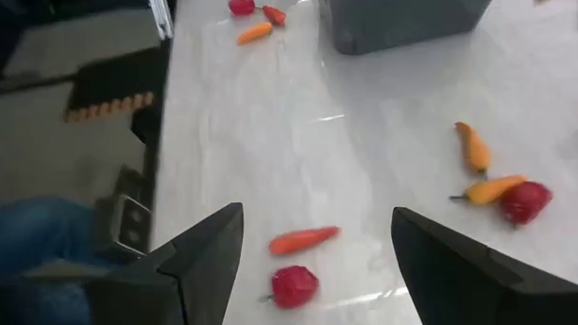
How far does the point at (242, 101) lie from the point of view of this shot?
35.5 cm
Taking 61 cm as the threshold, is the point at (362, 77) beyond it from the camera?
no
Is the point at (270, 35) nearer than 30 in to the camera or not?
yes
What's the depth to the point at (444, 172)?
27.5 cm
